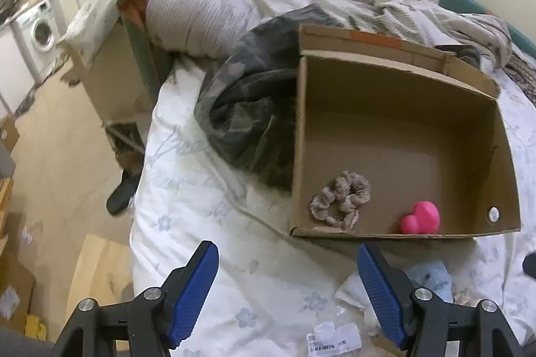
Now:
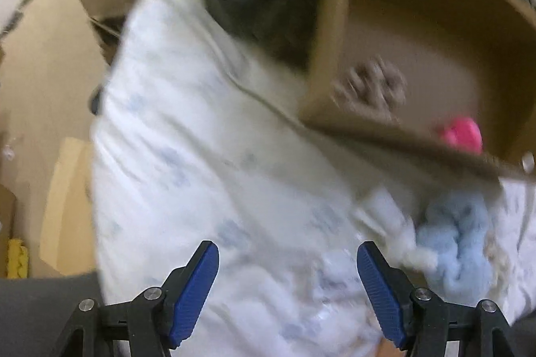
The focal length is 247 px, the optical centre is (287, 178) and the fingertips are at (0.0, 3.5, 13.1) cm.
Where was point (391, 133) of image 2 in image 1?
[358, 234]
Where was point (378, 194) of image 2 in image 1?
[354, 279]
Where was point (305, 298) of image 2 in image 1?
out of view
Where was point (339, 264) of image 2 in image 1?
[327, 332]
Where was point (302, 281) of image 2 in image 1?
[300, 348]
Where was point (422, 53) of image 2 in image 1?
[384, 151]
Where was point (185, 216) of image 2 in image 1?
[210, 307]
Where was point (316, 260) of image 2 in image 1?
[309, 331]
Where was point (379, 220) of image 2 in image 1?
[356, 297]
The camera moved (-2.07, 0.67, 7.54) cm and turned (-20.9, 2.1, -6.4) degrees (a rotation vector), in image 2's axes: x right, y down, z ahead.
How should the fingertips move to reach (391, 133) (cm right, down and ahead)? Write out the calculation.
Match in image 1: (358, 234)
Lens distortion: too large to triangulate
Estimated depth: about 14.6 cm
Right of the camera: about 6.6 cm
Down from the camera: about -2.9 cm
Offset = (right, down, depth) - fingertips = (6.6, -2.9, 14.6) - (0.0, 3.5, 13.1) = (6.6, -6.4, 1.5) cm
Between the fingers? no
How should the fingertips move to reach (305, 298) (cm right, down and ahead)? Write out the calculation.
Match in image 1: out of view, so can't triangulate
Estimated depth: about 17.3 cm
Right of the camera: about 1.3 cm
Down from the camera: about 9.1 cm
Offset = (right, down, depth) - fingertips = (1.3, 9.1, 17.3) - (0.0, 3.5, 13.1) = (1.3, 5.6, 4.2) cm
Between the fingers? no
